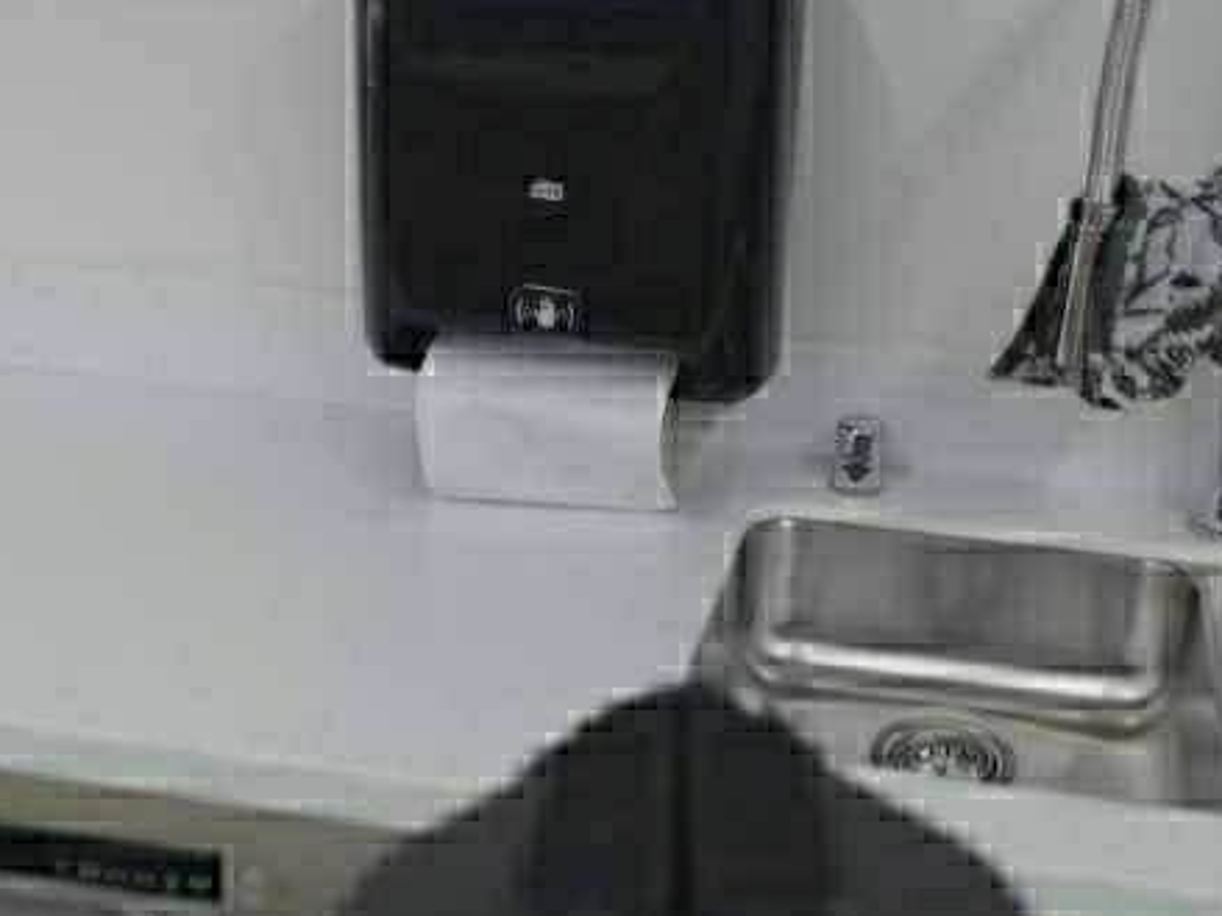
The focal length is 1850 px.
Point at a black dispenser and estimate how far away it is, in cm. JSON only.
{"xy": [574, 112], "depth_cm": 122.1}
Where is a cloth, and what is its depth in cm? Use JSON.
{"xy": [1206, 265], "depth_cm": 120.8}
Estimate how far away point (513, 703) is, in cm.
109.2
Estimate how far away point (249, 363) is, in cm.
151.8
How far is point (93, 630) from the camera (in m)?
1.152
